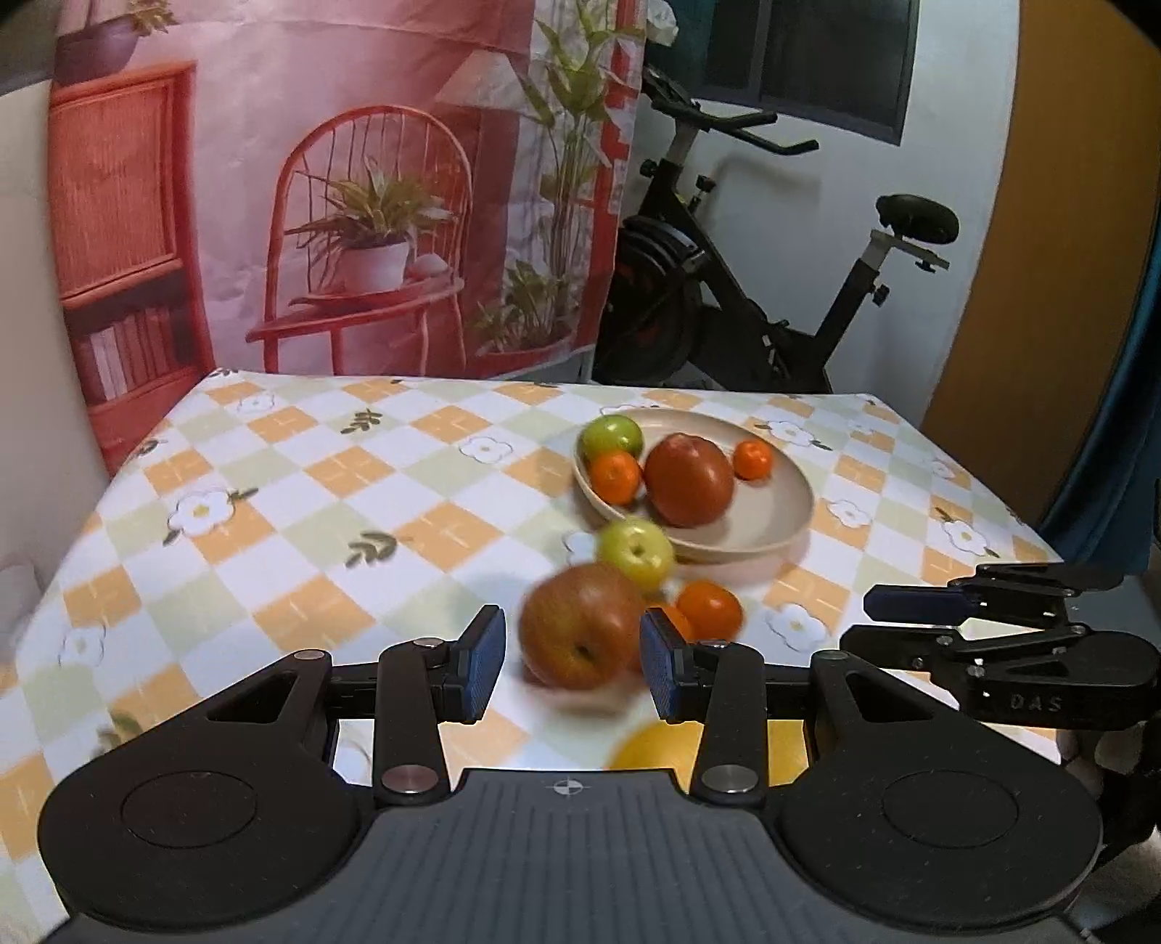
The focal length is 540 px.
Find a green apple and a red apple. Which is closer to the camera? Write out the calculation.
Green apple: pixel (610, 436), depth ≈ 40.7 cm
Red apple: pixel (688, 480), depth ≈ 36.0 cm
Comparison: 36.0 < 40.7
Answer: red apple
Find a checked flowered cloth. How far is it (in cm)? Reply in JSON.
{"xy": [290, 507], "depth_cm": 35.4}
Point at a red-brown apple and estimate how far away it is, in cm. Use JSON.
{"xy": [580, 635], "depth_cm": 23.2}
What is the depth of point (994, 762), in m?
0.050
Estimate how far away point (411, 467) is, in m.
0.415
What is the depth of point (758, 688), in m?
0.084
